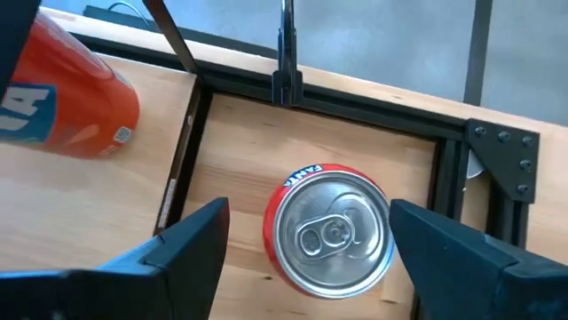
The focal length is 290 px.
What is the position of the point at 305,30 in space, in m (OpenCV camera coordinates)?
(0.065, -0.527, 1.155)

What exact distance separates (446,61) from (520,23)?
384 mm

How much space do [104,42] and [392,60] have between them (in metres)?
1.13

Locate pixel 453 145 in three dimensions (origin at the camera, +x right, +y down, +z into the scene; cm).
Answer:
(14.0, -1.4, 24.5)

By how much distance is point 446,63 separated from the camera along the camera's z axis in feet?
3.78

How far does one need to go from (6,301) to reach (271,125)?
233 mm

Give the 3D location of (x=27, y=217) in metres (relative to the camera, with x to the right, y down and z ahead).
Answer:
(-0.183, 0.039, 0.198)

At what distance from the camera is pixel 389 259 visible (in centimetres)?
15.0

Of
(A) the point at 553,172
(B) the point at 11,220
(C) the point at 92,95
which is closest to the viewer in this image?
(C) the point at 92,95

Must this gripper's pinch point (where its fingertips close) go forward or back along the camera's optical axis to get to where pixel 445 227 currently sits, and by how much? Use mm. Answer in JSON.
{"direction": "back", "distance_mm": 30}

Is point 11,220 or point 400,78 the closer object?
point 11,220

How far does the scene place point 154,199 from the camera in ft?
0.66

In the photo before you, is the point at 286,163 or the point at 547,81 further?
the point at 547,81

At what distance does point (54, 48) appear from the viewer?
0.424 ft

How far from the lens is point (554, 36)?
1.18 m

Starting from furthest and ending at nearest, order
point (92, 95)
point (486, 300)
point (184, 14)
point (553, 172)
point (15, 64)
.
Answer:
point (184, 14) > point (553, 172) > point (92, 95) > point (15, 64) > point (486, 300)

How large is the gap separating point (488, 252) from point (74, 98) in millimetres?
181

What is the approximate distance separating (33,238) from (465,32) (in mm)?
1468

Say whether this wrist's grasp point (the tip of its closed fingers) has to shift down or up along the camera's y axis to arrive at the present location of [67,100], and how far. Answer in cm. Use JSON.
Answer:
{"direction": "up", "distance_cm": 4.9}

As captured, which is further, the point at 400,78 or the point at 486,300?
the point at 400,78

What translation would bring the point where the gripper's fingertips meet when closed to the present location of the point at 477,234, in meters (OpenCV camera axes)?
(0.039, 0.001, -0.034)

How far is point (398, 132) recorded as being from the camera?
26.4 cm

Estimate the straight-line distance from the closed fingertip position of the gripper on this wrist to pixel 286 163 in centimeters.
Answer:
14.8

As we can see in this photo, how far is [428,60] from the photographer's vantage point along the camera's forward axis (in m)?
1.15

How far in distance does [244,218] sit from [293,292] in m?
0.07

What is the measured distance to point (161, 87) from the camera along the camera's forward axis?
0.701ft

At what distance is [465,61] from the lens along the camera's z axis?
1.15 meters
